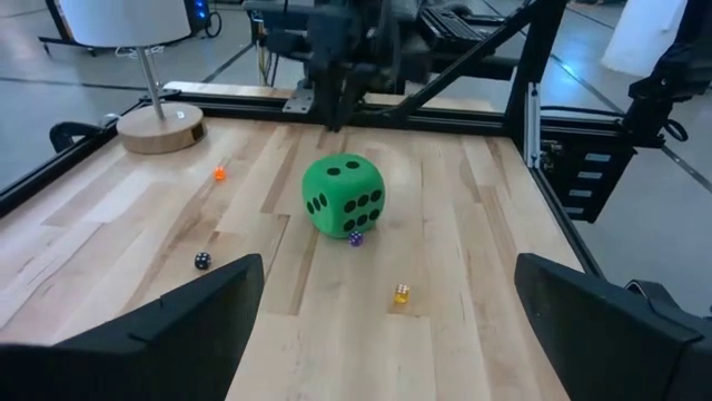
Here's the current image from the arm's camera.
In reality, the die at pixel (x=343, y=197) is 98 mm wide.
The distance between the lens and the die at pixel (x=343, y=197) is 400 mm.
